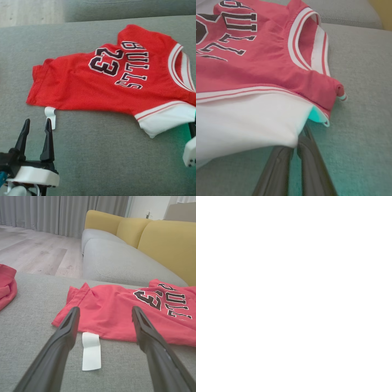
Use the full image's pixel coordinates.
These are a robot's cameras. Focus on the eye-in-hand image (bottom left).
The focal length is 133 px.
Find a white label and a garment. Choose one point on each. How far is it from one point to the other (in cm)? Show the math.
White label: pixel (91, 350), depth ≈ 19.1 cm
Garment: pixel (119, 312), depth ≈ 25.4 cm
Offset in the image plane ≈ 6.6 cm
Depth offset = 25.4 − 19.1 = 6.3 cm
Total distance = √(offset in the image plane² + depth offset²) = √(6.6² + 6.3²) = 9.1 cm
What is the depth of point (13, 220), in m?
2.99
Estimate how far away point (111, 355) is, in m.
0.19
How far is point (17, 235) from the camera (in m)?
2.32
